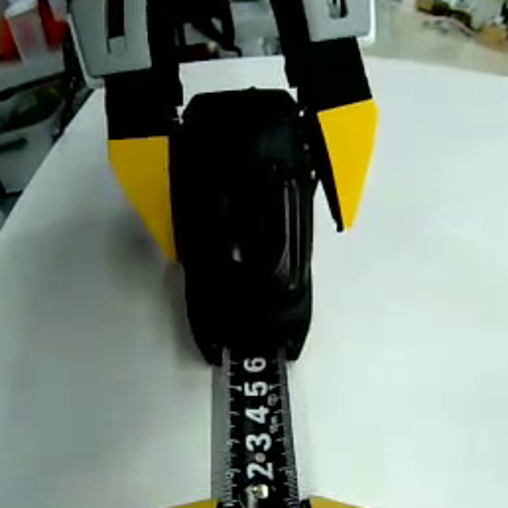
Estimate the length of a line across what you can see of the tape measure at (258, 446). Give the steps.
Actual span ~ 2.2 cm
Endpoints: (223, 446), (292, 446)
Span in the image = 292 - 223 = 69 px
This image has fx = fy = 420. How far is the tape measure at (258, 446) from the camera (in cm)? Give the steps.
Depth = focal length * actual span / span in the image = 420 * 2.2 / 69 = 13.4 cm
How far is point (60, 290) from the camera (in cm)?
19.5
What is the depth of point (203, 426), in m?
0.148
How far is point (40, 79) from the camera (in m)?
0.865
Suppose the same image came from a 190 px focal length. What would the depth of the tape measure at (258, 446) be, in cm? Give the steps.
Depth = focal length * actual span / span in the image = 190 * 2.2 / 69 = 6.1 cm
